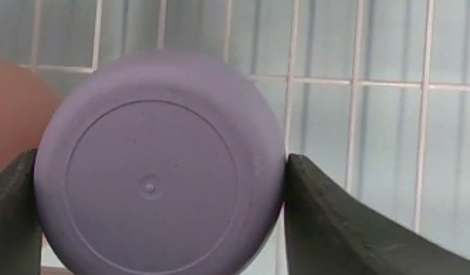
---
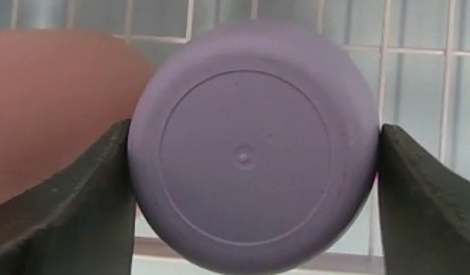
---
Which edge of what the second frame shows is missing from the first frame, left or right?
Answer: left
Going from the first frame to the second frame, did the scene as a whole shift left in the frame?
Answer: no
